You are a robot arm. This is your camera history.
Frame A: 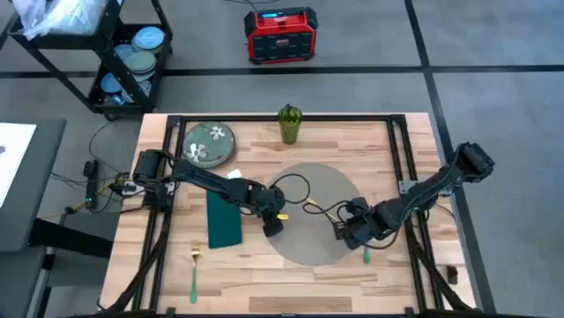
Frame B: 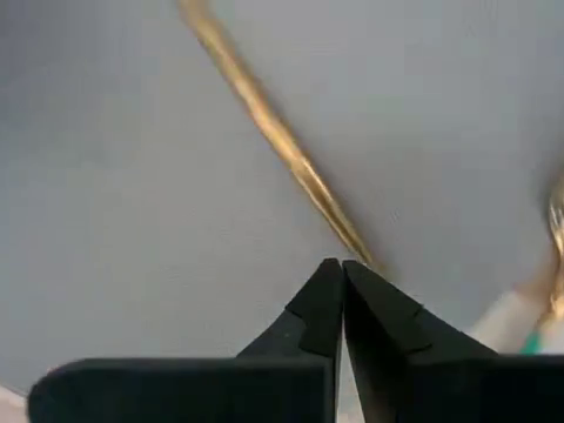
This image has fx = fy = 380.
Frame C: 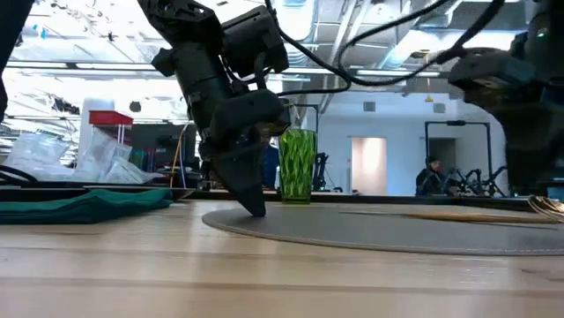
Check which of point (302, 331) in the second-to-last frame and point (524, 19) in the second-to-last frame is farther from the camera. Point (524, 19) in the second-to-last frame
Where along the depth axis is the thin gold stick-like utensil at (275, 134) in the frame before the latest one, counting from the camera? About 0.147m
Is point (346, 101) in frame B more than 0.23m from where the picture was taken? No
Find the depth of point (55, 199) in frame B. About 0.180m
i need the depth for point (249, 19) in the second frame About 0.144m
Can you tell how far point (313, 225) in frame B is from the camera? About 0.148m
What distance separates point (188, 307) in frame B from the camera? About 0.169m
